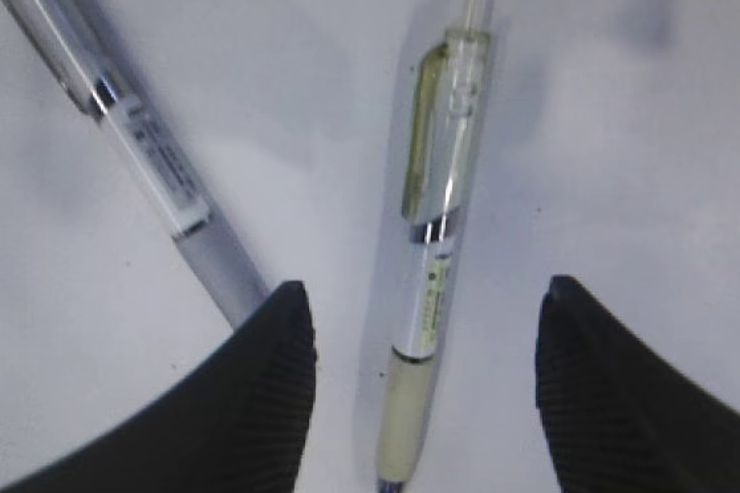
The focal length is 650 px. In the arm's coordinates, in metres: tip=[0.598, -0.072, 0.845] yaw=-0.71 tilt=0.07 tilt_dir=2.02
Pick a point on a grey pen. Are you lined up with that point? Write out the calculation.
Grey pen: pixel (147, 161)
Spot straight below the gripper: (427, 197)
Offset right in the picture ≈ -0.069 m
Offset up in the picture ≈ 0.007 m
Picture right, in the arm's axes = (cos(yaw), sin(yaw)) = (cos(-0.71), sin(-0.71)) = (0.758, -0.652)
Picture up, in the arm's axes = (-sin(yaw), cos(yaw)) = (0.652, 0.758)
Move = offset right * picture right + offset up * picture up = -0.069 * (0.758, -0.652) + 0.007 * (0.652, 0.758) = (-0.048, 0.050) m
New position = tip + move = (0.598, -0.072) + (-0.048, 0.050) = (0.550, -0.022) m
Distance to move = sqrt((-0.048)^2 + 0.050^2) = 0.069 m
Lined up (within 0.02 m)? 0.069 >= 0.02, so no
